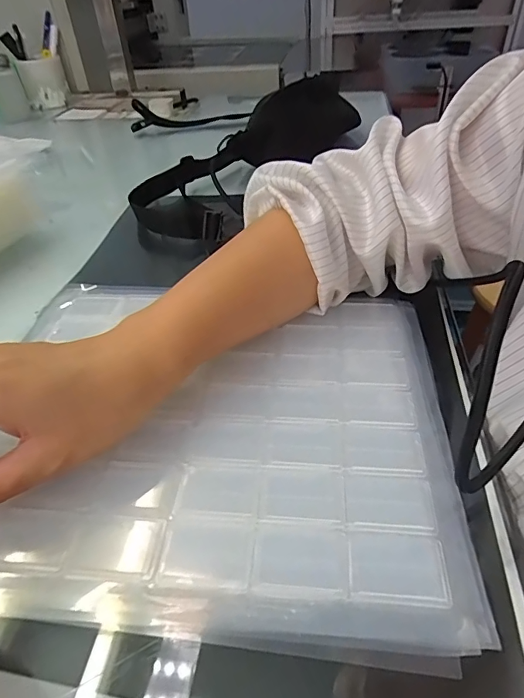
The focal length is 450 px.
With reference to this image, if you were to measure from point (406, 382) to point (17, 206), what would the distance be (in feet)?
1.340

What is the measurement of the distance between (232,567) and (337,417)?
101 mm

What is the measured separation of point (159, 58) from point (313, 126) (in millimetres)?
1384

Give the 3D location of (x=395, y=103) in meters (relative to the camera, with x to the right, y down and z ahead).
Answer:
(0.372, -0.683, 1.251)

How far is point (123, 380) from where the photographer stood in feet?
0.744

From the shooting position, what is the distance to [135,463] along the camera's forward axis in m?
0.244

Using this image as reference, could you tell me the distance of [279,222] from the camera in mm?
307

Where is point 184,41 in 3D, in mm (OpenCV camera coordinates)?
(-305, -1219, 1783)

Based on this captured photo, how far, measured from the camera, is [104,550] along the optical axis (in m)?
0.211

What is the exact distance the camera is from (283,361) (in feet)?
0.987

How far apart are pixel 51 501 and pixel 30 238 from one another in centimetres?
34.6

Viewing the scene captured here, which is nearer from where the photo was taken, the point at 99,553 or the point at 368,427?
the point at 99,553

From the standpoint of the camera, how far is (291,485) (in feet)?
0.751

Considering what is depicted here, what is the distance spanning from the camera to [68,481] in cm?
23.4

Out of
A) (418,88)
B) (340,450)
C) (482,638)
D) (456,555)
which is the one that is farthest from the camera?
(418,88)

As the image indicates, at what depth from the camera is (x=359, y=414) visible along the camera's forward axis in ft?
0.863

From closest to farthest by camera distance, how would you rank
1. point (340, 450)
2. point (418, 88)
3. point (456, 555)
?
point (456, 555)
point (340, 450)
point (418, 88)

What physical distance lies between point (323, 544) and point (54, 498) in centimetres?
13.6

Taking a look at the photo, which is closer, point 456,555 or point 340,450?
point 456,555

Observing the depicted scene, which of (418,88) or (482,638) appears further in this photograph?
(418,88)

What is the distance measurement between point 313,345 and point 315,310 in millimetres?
31

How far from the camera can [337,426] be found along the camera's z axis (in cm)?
25.6

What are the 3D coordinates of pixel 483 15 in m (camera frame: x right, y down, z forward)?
(0.749, -1.130, 1.522)
